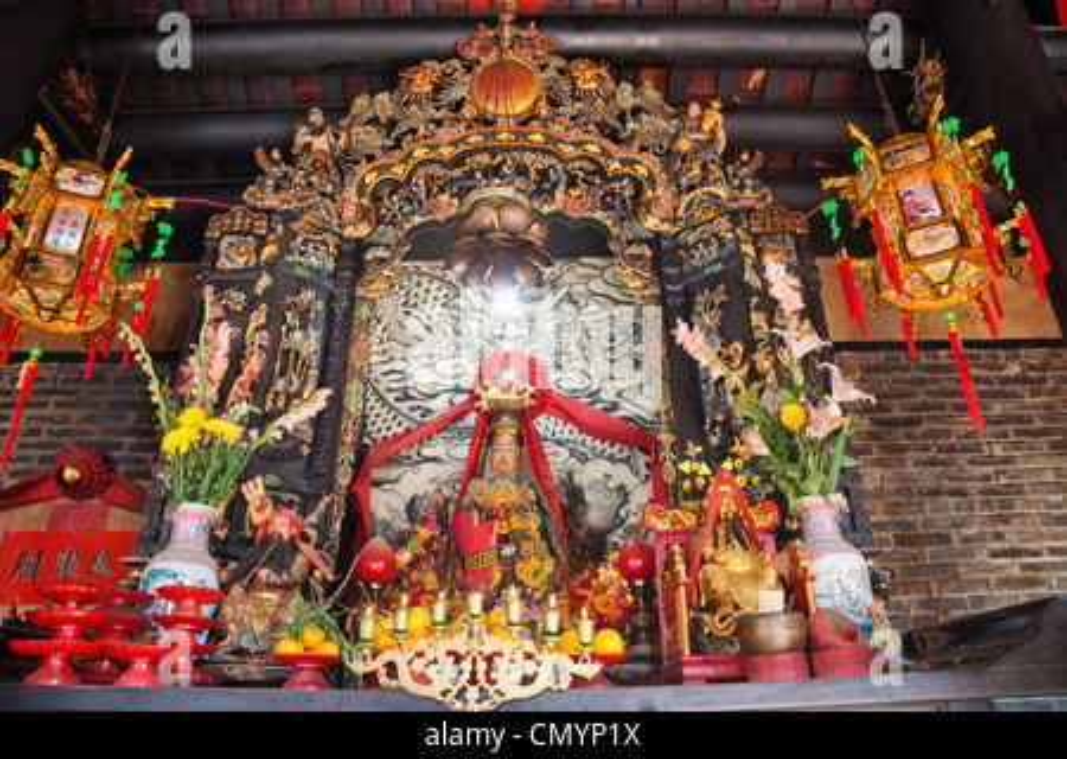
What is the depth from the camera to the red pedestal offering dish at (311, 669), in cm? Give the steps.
Edge pixels: (275, 656), (339, 656)
Physical size across the view ≈ 21.7 cm
Apparent size = 339 - 275 = 64 px
Focal length ≈ 740 px
Depth = focal length · physical size / apparent size = 740 · 21.7 / 64 = 250.9 cm
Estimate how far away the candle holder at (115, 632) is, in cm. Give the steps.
Edge pixels: (130, 589), (105, 683)
Physical size across the view ≈ 33.8 cm
Apparent size = √((130 - 105)² + (683 - 589)²) = 97 px
Depth = focal length · physical size / apparent size = 740 · 33.8 / 97 = 257.9 cm
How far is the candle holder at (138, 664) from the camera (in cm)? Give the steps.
Edge pixels: (104, 648), (173, 650)
Physical size across the view ≈ 20.8 cm
Apparent size = √((173 - 104)² + (650 - 648)²) = 69 px
Depth = focal length · physical size / apparent size = 740 · 20.8 / 69 = 223.1 cm
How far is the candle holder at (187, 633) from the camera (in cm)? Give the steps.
Edge pixels: (190, 585), (183, 687)
Physical size across the view ≈ 34.0 cm
Apparent size = √((190 - 183)² + (687 - 585)²) = 102 px
Depth = focal length · physical size / apparent size = 740 · 34.0 / 102 = 246.7 cm
